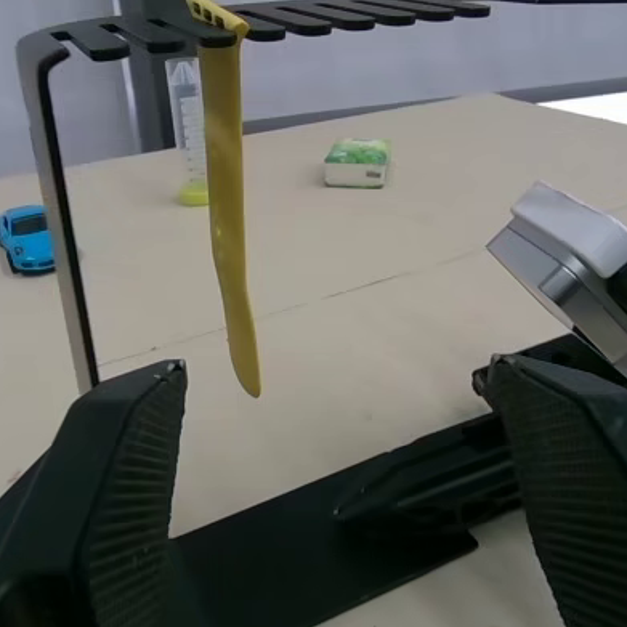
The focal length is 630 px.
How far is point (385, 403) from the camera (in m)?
0.291
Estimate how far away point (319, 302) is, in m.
0.381
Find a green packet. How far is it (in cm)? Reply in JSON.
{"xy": [356, 161], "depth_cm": 56.0}
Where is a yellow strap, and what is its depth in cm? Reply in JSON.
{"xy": [218, 61], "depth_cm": 12.6}
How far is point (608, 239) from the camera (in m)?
0.169
